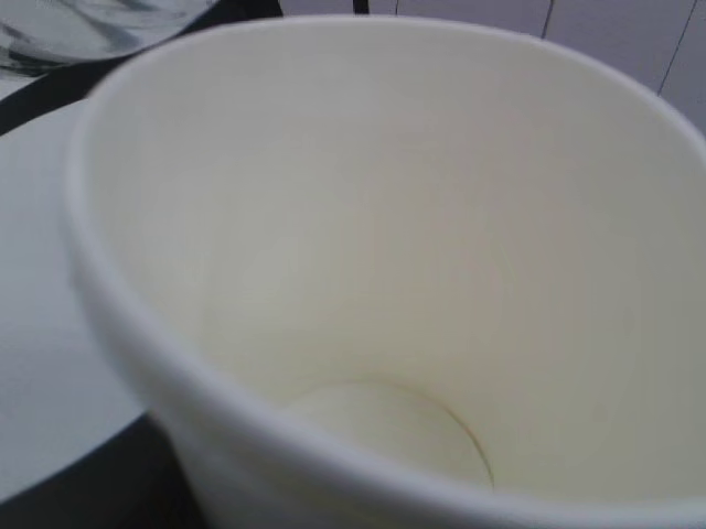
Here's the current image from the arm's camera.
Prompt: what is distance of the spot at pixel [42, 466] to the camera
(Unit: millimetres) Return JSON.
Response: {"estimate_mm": 255}

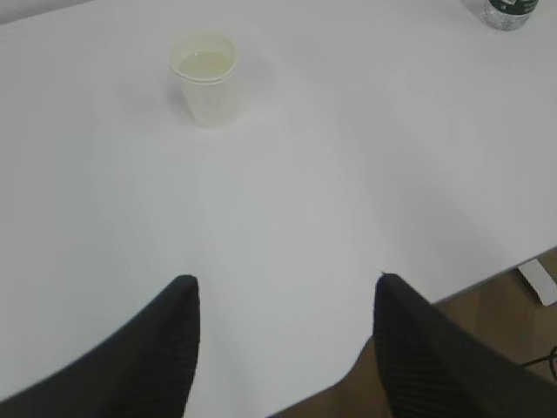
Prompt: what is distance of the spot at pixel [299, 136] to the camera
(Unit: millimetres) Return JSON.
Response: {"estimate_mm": 494}

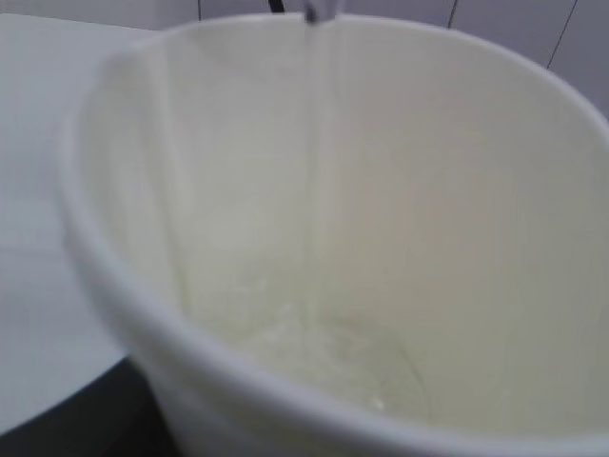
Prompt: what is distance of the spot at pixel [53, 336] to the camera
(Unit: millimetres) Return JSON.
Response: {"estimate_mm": 270}

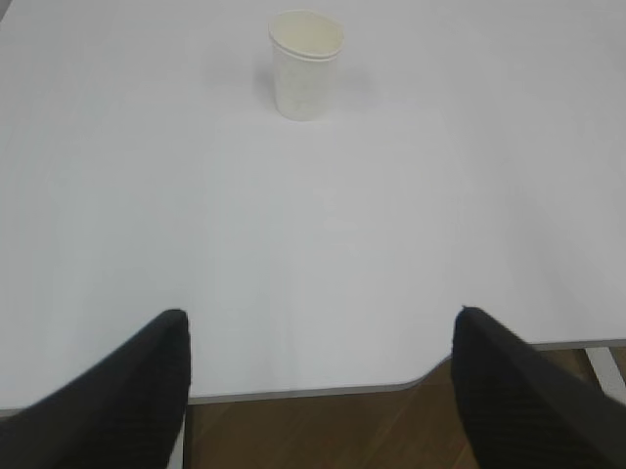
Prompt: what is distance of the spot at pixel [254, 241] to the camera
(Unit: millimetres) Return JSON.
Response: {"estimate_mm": 410}

